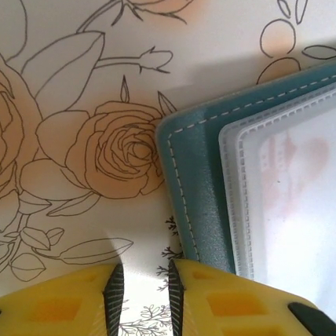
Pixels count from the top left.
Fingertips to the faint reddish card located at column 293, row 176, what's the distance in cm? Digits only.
5.1
